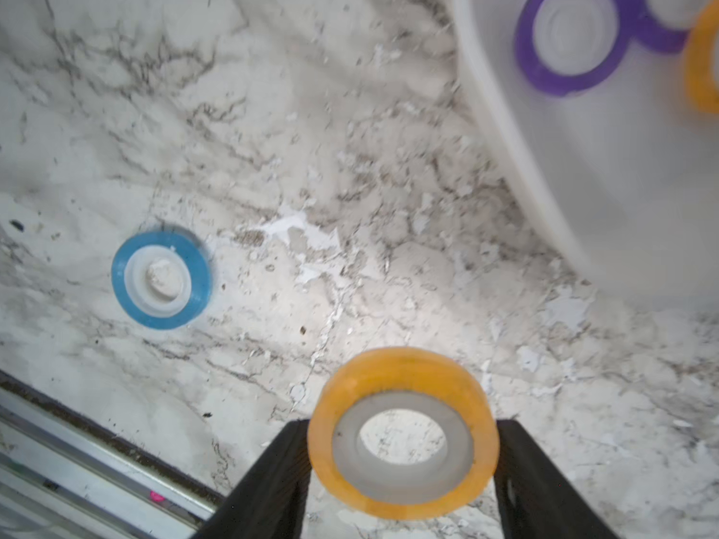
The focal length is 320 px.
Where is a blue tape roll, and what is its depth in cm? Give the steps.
Location: (123, 282)
Edge pixels: (115, 294), (209, 264)
Size in the image = √((209 - 115)² + (294 - 264)²) = 99 px
True size ≈ 5.6 cm
Depth = focal length × true size / size in the image = 320 × 5.6 / 99 = 18.1 cm
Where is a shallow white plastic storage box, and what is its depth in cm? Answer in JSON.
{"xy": [628, 197], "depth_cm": 17.3}
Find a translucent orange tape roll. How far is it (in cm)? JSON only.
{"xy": [399, 372], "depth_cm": 7.8}
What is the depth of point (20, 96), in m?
0.178
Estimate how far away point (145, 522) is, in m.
0.214
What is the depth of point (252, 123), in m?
0.177
